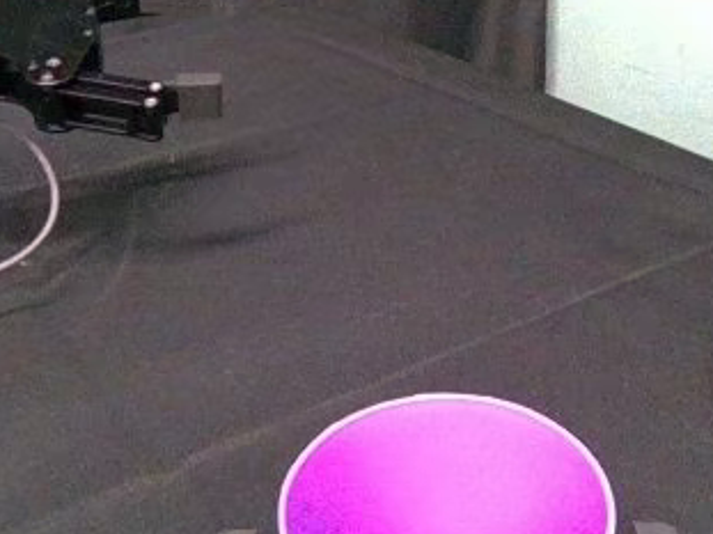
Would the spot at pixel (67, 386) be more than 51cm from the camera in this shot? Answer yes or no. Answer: no
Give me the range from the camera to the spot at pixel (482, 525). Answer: 17.4cm
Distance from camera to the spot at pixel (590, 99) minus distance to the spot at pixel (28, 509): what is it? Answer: 69.5cm
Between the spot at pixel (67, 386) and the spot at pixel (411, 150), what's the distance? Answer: 26.4cm
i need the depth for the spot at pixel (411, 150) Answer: 54.1cm
